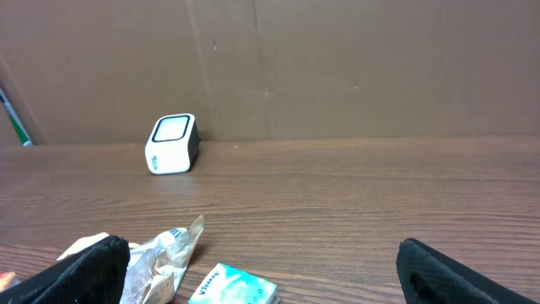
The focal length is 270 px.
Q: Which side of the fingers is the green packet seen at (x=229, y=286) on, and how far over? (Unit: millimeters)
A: 37 millimeters left
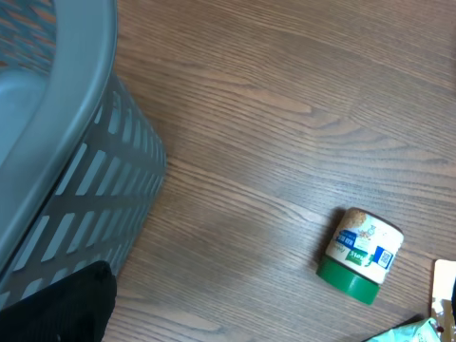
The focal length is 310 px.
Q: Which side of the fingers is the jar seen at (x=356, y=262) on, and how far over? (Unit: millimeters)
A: 87 millimeters right
